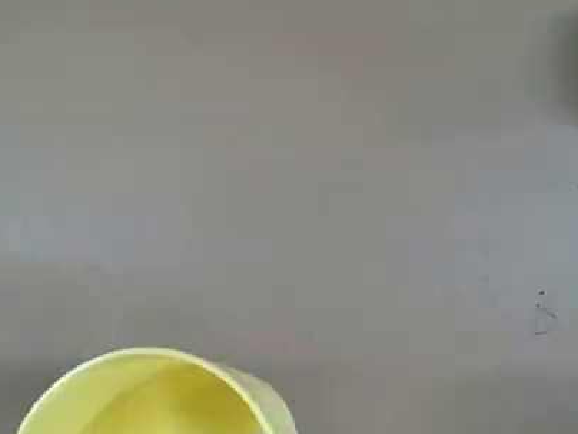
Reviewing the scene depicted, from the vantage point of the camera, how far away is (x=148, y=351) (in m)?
0.155

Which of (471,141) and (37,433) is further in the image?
(471,141)

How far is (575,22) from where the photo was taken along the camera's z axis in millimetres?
404

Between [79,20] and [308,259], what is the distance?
0.902ft

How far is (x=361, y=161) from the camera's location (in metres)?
0.418

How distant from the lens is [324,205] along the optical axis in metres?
0.417

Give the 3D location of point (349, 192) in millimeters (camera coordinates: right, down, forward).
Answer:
(46, -18, 415)

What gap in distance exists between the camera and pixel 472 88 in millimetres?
412

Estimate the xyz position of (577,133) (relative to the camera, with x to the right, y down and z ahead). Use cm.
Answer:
(20.8, -6.0, 39.3)

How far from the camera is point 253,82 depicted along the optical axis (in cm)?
44.2

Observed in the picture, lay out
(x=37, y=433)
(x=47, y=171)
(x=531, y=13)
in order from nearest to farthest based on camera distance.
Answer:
(x=37, y=433) < (x=531, y=13) < (x=47, y=171)

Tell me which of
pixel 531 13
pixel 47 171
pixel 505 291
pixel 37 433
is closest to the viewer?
pixel 37 433

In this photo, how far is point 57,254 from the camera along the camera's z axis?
447 mm

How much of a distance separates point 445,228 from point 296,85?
157mm

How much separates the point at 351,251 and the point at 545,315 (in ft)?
0.478

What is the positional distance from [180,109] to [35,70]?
13.2cm

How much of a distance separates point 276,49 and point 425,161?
145 mm

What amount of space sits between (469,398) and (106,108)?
1.174ft

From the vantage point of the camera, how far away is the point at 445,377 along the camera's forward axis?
38.2cm

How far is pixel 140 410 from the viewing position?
7.45 inches

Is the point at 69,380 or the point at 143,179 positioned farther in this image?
the point at 143,179

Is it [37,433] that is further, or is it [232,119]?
[232,119]

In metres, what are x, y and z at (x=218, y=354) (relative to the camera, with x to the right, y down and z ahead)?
(-0.053, 0.103, 0.412)
